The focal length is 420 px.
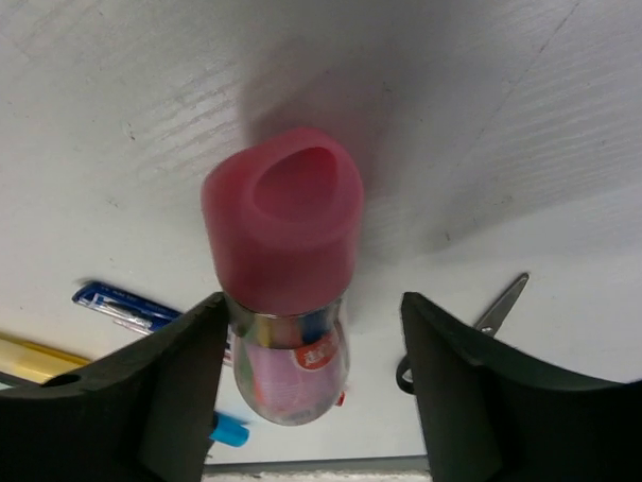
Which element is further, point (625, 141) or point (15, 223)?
point (15, 223)

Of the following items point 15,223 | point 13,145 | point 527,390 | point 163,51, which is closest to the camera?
point 527,390

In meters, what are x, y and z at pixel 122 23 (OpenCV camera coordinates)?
(-0.048, -0.052, 0.099)

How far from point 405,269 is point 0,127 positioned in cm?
14.4

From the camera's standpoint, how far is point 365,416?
1.008 feet

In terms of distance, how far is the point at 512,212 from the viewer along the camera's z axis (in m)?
0.136

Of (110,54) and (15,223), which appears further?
(15,223)

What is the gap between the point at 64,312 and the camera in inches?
8.57

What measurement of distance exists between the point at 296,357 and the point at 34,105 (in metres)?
0.107

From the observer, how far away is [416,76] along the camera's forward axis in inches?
4.06

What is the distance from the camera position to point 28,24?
0.101m

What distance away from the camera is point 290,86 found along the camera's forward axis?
0.354 feet

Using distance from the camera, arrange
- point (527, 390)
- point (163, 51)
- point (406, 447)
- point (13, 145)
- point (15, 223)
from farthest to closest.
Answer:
point (406, 447) > point (15, 223) > point (13, 145) > point (163, 51) > point (527, 390)

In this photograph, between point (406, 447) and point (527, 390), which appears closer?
point (527, 390)

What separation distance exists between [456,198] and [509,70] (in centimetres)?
4.3

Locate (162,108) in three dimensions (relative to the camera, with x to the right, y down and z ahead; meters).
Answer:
(-0.044, -0.037, 0.116)

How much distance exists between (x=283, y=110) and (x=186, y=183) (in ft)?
0.148

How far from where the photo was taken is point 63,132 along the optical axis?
0.411 ft

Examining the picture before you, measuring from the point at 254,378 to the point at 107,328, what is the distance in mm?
130

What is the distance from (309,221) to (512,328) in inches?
5.34

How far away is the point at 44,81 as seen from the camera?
0.113 metres

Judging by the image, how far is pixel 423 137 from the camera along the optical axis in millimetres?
116

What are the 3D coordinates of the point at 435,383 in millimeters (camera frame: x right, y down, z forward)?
(30, 37, 109)
